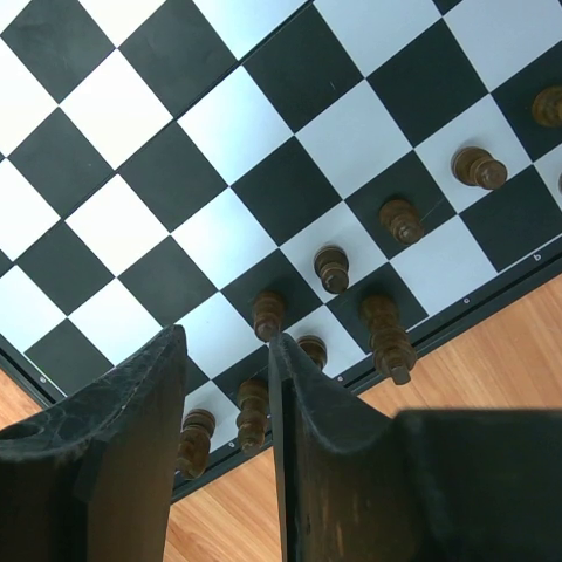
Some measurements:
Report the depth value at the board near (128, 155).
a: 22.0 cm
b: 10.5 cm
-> a
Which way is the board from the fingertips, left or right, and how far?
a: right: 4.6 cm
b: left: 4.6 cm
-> b
